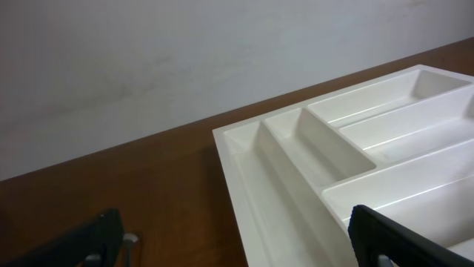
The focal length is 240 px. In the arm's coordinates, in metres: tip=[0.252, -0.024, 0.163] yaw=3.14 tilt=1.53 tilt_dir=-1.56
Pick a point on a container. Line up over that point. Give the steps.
Container: at (355, 149)
Where the gripper would land: below the image
Offset right in the image ≈ 0.128 m
Offset up in the image ≈ 0.195 m
Image right, in the arm's axes = (cos(yaw), sin(yaw)) = (cos(3.14), sin(3.14)) = (-1.000, 0.002)
Image up, in the arm's axes = (-sin(yaw), cos(yaw)) = (-0.002, -1.000)
Move = offset right · image right + offset up · image up = 0.128 · (-1.000, 0.002) + 0.195 · (-0.002, -1.000) = (-0.128, -0.195) m
New position = tip + move = (0.252, -0.024) + (-0.128, -0.195) = (0.124, -0.219) m
Length of the move = √((-0.128)² + (-0.195)²) = 0.233 m
Already lined up (within 0.02 m)? 0.233 ≥ 0.02, so no
